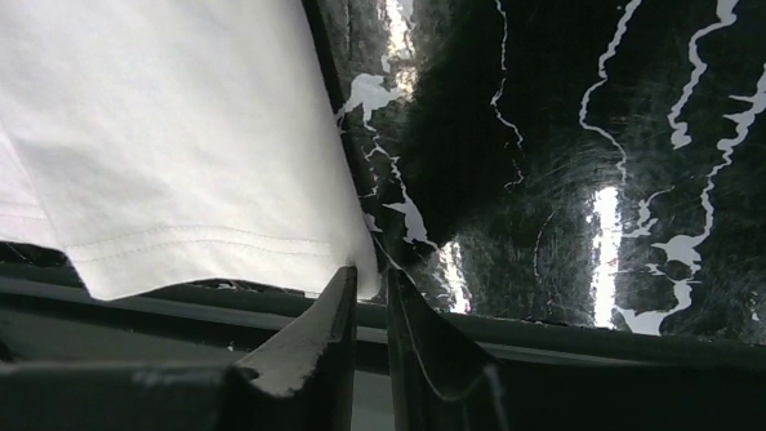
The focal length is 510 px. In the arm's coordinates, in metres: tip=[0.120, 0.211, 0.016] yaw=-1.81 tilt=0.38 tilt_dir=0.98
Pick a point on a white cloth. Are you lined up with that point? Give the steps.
White cloth: at (148, 136)
Spot straight below the gripper: (375, 271)
Gap right in the image ≈ -0.060 m
Gap up in the image ≈ 0.042 m
Image right, in the arm's axes = (cos(yaw), sin(yaw)) = (cos(-1.81), sin(-1.81)) = (-0.237, -0.972)
Image up, in the arm's axes = (-sin(yaw), cos(yaw)) = (0.972, -0.237)
Move = gap right × image right + gap up × image up = -0.060 × (-0.237, -0.972) + 0.042 × (0.972, -0.237) = (0.055, 0.048) m
Target = tip + move = (0.120, 0.211) + (0.055, 0.048) = (0.175, 0.259) m
Distance to move = √(0.055² + 0.048²) = 0.073 m
Lined up (within 0.02 m)? 0.073 ≥ 0.02, so no
